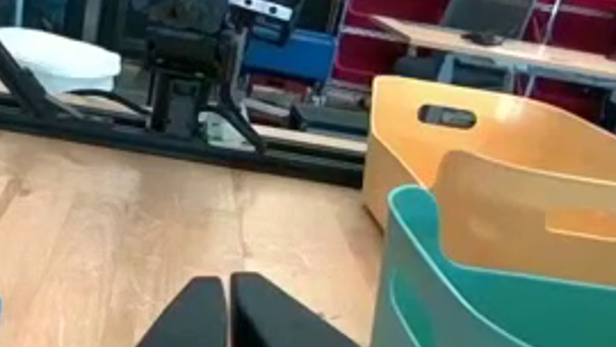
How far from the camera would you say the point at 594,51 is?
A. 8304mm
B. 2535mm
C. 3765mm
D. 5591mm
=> C.
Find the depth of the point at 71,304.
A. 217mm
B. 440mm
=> B.
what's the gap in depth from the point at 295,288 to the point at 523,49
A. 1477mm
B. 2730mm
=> B.
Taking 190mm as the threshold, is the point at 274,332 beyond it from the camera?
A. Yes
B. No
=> B.
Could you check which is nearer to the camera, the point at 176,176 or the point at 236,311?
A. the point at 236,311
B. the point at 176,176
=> A.
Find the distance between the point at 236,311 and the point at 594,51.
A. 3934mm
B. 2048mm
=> A.
